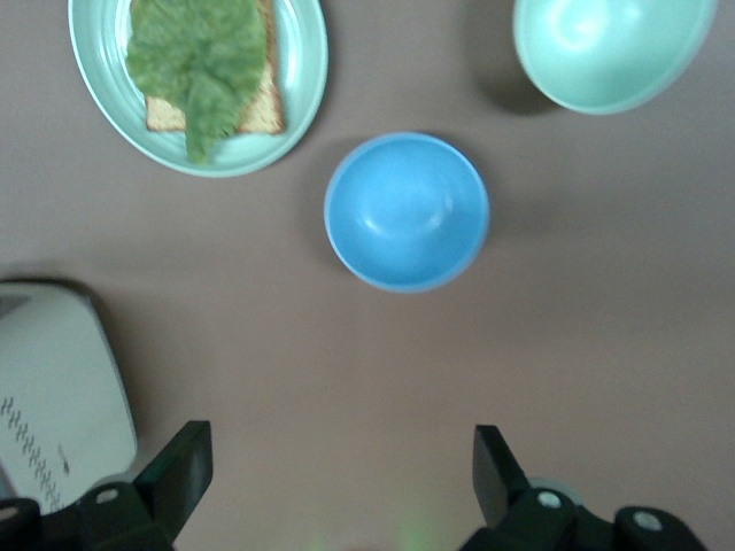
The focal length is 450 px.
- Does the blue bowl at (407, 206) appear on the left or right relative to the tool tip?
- Right.
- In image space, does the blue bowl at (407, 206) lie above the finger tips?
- Yes.
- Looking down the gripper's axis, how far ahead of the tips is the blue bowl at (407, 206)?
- Approx. 262 millimeters.
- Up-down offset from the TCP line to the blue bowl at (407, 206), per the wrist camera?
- Up 109 millimeters.
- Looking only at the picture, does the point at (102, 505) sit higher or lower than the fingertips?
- Lower.
